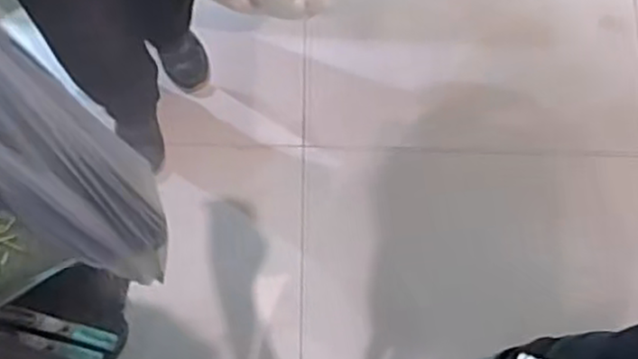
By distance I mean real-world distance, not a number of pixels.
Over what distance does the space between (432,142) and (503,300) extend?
1.305ft

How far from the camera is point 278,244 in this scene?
1514mm

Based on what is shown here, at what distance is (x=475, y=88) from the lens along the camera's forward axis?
1.671m

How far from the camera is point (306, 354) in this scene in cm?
142.2

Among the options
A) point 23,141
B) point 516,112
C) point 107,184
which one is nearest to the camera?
point 23,141

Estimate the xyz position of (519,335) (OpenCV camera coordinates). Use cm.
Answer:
(45.6, 35.9, 158.4)

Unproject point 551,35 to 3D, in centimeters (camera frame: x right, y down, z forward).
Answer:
(53.4, -32.4, 166.0)

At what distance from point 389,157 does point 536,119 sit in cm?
35.0

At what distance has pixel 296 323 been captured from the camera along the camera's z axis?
4.734ft

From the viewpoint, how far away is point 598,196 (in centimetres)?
159.0

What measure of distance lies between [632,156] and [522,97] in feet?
0.906

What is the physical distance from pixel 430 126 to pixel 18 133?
124.3cm

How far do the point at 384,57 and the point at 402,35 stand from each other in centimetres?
6.9

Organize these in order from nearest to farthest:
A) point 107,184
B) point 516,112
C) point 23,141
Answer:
1. point 23,141
2. point 107,184
3. point 516,112

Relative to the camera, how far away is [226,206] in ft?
5.051

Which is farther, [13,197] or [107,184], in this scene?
[107,184]

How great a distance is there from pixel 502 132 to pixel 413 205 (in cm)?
26.4

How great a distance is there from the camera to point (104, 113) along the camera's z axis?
1515 mm

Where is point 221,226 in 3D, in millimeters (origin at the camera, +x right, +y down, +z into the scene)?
(-210, 106, 1528)

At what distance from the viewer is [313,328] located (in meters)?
1.439

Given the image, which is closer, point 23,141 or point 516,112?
point 23,141

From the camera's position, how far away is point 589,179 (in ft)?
5.273
